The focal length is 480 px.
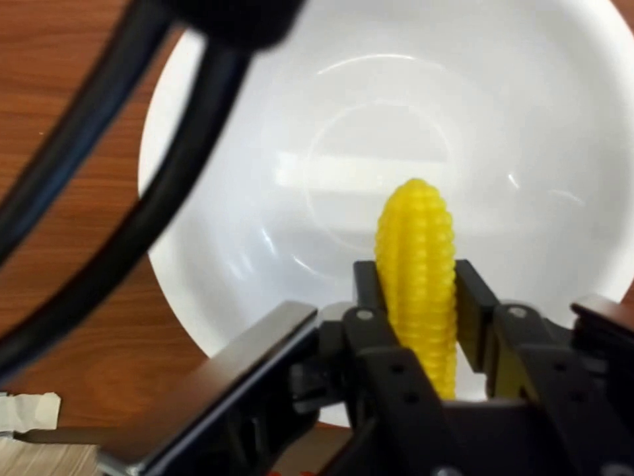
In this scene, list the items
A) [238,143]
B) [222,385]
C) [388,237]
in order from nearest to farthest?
[222,385] < [388,237] < [238,143]

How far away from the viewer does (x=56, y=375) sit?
0.30 meters

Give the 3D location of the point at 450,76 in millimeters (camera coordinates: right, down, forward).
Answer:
(65, -79, 233)

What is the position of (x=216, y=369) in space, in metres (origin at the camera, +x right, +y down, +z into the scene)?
(-0.021, 0.028, 0.104)

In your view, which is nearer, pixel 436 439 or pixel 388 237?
pixel 436 439

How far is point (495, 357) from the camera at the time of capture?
127 mm

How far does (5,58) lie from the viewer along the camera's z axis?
0.25m

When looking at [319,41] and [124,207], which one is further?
[124,207]

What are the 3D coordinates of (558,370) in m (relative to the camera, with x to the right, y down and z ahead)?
(0.048, 0.026, 0.095)

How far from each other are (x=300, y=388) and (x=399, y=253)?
62mm

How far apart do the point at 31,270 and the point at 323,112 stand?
0.18m

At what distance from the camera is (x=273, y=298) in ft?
0.81

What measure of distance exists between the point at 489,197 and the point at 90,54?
21.2 centimetres

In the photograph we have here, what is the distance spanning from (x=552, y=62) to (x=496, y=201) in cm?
7.2

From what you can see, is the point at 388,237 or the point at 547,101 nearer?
the point at 388,237

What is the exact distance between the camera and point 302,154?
0.819 ft

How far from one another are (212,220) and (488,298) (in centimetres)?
13.5

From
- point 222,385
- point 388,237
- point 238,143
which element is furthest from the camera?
point 238,143

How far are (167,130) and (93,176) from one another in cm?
8.3

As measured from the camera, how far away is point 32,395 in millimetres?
298

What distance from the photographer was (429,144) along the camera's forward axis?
0.25 m

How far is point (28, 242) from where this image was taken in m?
0.27

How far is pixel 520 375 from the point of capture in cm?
10.1
